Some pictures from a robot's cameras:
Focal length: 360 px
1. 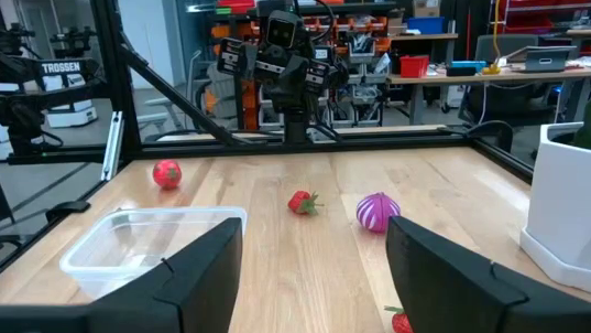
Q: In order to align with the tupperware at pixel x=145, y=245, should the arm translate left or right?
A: The answer is left.
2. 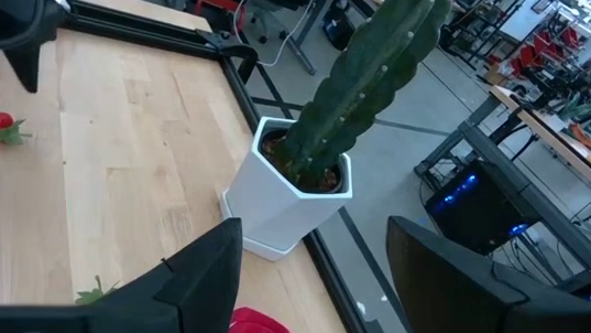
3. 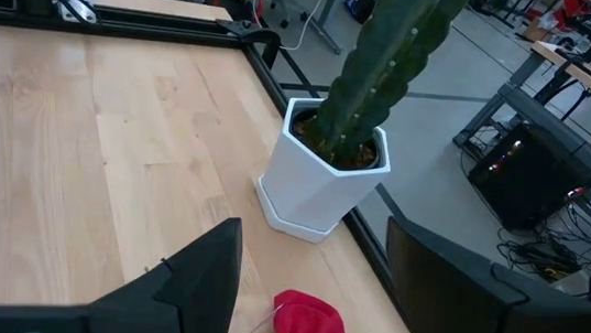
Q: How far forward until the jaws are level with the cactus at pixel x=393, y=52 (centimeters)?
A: Approx. 24.1 cm.
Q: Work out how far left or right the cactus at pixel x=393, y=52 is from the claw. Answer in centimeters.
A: About 9.2 cm to the right.
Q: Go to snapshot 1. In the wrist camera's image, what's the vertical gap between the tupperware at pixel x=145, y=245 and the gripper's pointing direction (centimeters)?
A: Nudge it 18.4 cm down.
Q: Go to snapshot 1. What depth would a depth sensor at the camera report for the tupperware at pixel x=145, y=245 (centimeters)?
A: That's 43.9 cm.
